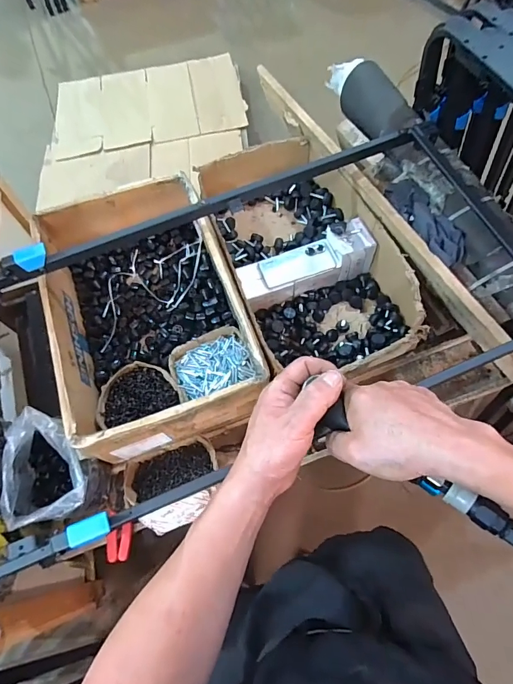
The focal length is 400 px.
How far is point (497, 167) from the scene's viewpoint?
1.19m

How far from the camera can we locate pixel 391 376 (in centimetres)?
89.5

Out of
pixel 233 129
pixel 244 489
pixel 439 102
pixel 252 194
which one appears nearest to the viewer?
pixel 244 489

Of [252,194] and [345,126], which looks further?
[345,126]

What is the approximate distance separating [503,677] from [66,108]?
2.94 m

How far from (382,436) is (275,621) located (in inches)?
16.58

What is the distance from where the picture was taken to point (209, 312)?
0.89m

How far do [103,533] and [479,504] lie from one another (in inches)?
17.69

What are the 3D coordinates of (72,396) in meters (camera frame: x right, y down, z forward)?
(-0.319, 0.094, 0.696)

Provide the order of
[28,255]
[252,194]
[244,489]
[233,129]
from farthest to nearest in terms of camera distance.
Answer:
1. [233,129]
2. [252,194]
3. [28,255]
4. [244,489]

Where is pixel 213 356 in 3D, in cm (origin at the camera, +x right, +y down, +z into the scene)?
(-8.9, 3.0, 82.3)

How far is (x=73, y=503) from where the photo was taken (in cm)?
67.8

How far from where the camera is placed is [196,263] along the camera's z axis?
3.052ft

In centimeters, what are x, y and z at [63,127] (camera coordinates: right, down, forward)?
(-98.3, -109.1, 204.4)

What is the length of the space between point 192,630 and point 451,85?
44.56 inches

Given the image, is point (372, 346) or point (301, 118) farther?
point (301, 118)

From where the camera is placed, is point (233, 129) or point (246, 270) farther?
point (233, 129)

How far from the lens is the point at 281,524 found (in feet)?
4.46

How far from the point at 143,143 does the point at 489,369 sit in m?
1.88

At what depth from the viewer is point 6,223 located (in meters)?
1.30

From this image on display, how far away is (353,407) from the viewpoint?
37.9cm

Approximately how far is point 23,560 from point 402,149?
1015 mm

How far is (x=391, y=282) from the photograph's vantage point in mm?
874
